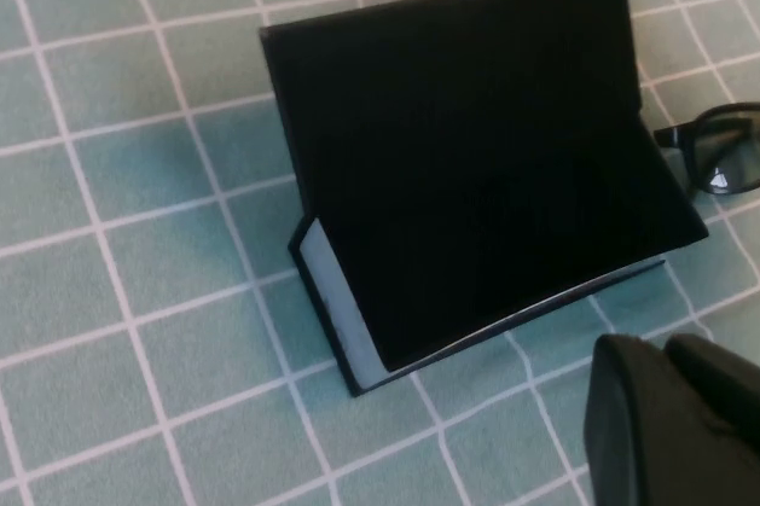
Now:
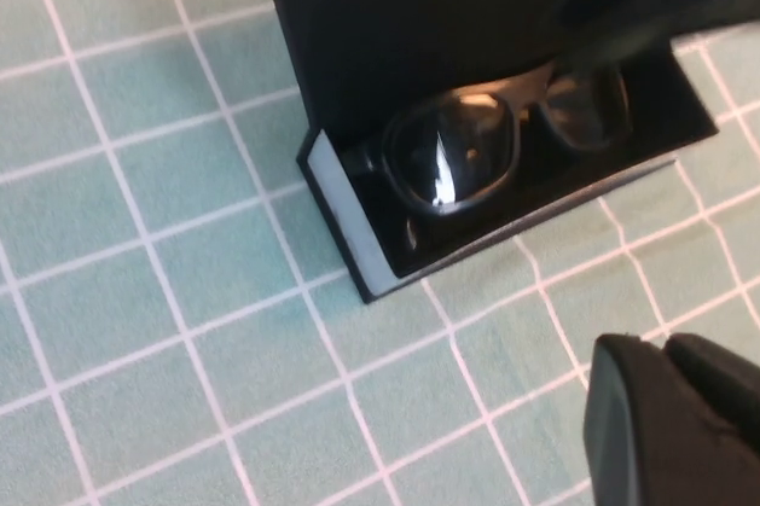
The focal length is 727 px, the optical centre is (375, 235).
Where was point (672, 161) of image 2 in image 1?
[661, 262]
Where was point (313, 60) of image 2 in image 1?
[311, 150]
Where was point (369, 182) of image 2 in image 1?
[361, 271]
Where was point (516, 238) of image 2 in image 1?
[507, 334]
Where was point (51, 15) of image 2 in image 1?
[51, 96]
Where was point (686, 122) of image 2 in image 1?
[676, 224]
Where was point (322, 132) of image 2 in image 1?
[316, 219]
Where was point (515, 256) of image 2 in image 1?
[506, 352]
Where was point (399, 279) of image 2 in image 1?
[389, 372]
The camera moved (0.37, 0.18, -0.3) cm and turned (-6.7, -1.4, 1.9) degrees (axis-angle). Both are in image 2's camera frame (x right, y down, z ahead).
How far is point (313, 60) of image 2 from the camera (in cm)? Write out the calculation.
In image 1: (311, 150)
Lens distortion: small
Without the rotation = (311, 150) rotated by (6.7, 1.4, -1.9) degrees = (323, 64)
Shift in x = 323 - 313 = 10 px
Pixels from centre = 323 - 375 = -52 px
Depth = (focal length * move right - pixels from centre * move ahead) / shift = (727 * 0.37 - (-52) * (-0.3)) / 10 = (268.99 - 15.6) / 10 = 253.39 / 10 = 25.3 cm
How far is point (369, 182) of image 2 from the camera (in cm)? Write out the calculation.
In image 1: (361, 271)
Lens distortion: small
Without the rotation = (361, 271) rotated by (6.7, 1.4, -1.9) degrees = (379, 186)
Shift in x = 379 - 369 = 10 px
Pixels from centre = 379 - 375 = 4 px
Depth = (focal length * move right - pixels from centre * move ahead) / shift = (727 * 0.37 - 4 * (-0.3)) / 10 = (268.99 - (-1.2)) / 10 = 270.19 / 10 = 27.0 cm
